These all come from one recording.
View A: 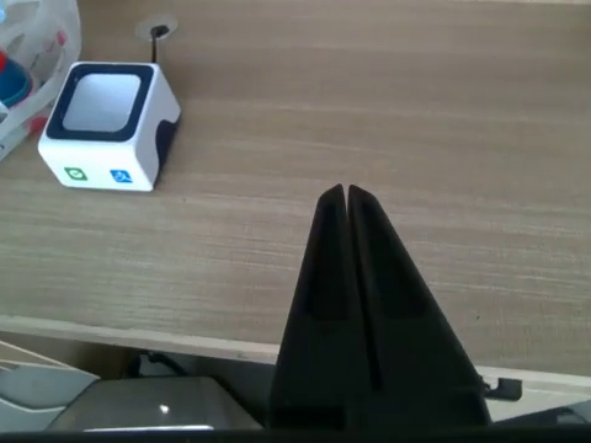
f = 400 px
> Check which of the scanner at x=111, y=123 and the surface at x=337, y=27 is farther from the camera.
the surface at x=337, y=27
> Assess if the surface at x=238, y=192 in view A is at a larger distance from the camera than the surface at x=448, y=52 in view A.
no
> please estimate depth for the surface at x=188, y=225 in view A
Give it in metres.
about 0.379 meters
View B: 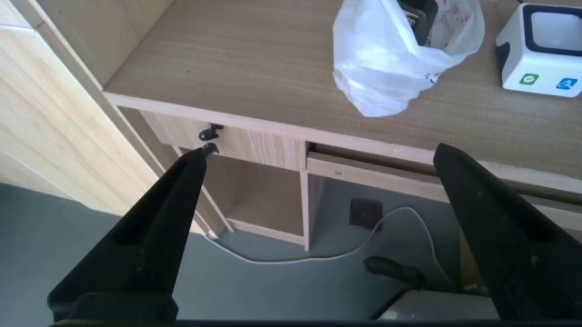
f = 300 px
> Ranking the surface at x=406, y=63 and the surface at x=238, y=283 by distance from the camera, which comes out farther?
the surface at x=238, y=283
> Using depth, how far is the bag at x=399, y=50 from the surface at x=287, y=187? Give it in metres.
about 0.727 meters
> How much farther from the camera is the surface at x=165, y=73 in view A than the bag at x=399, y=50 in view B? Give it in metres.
0.187 meters
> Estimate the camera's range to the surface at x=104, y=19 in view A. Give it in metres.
about 0.567 meters
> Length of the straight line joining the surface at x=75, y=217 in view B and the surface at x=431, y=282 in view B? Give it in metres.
about 1.357 meters
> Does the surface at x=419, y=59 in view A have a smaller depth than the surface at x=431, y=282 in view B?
yes
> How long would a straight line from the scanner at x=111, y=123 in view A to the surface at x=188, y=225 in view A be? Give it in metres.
about 0.117 meters
